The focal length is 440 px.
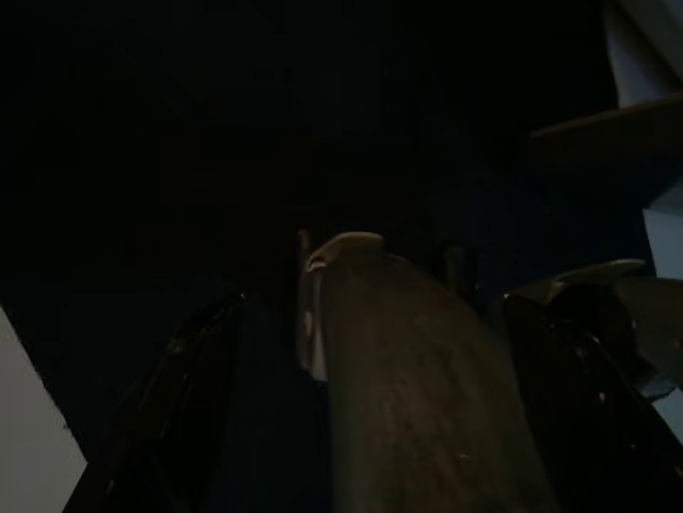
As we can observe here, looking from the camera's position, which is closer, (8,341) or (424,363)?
(424,363)

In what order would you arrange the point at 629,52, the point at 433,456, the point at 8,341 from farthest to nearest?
1. the point at 629,52
2. the point at 8,341
3. the point at 433,456

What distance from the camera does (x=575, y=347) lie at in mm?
83

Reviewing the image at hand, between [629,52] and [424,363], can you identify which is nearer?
[424,363]

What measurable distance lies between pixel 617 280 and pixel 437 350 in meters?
0.29

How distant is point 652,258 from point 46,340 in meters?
0.98

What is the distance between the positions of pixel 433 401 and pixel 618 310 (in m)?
0.28

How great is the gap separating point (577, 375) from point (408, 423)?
0.05 meters

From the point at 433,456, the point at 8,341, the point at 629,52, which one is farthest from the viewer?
the point at 629,52

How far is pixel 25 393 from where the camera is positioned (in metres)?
0.47

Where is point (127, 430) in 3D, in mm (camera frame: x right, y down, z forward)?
(-34, 27, 67)

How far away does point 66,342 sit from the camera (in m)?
0.51

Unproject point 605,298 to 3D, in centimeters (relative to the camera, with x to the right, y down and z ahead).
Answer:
(21.0, 3.5, 35.2)

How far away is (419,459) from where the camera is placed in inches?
4.20

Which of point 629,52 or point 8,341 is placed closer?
point 8,341

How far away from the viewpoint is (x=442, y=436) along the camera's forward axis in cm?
11.0

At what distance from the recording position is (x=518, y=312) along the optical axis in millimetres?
106

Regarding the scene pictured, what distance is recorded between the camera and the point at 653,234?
80.8 centimetres

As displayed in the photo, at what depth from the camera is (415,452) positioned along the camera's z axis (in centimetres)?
10.7

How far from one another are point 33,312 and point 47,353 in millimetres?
50

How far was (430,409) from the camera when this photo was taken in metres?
0.12

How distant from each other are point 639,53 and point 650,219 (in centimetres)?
29.7

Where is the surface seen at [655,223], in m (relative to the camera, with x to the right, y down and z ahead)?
(0.578, -0.060, 0.810)
